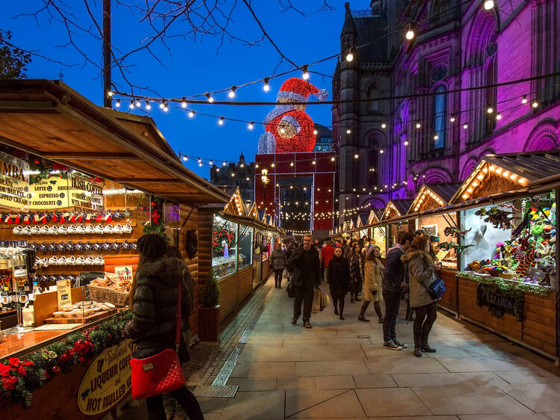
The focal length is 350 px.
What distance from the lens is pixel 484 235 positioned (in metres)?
8.50

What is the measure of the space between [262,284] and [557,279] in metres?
11.5

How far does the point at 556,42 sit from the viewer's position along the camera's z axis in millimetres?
12909

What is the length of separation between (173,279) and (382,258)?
14614 millimetres

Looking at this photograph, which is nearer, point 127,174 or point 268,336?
point 127,174

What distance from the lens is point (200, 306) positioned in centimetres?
632

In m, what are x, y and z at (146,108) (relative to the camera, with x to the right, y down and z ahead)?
(-3.40, -2.59, 8.99)

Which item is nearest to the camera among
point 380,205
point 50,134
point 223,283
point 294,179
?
point 50,134

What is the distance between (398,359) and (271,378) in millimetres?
1972

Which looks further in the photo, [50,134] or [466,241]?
[466,241]

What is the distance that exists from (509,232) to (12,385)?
29.3ft

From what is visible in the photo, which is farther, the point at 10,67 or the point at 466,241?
the point at 466,241

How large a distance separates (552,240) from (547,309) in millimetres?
1469

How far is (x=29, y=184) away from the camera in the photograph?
10.6 ft

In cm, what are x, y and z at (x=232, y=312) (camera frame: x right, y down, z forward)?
(-119, 260, 889)

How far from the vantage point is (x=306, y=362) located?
5172 mm

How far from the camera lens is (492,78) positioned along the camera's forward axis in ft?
66.2

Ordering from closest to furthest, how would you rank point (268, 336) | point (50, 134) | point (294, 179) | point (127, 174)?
point (50, 134), point (127, 174), point (268, 336), point (294, 179)

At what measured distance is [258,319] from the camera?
26.7 ft

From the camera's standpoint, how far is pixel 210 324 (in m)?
6.18

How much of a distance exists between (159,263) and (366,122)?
137 feet

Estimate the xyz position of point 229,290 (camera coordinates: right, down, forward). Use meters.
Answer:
(-1.24, 1.99, 8.69)

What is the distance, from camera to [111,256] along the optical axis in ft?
20.2
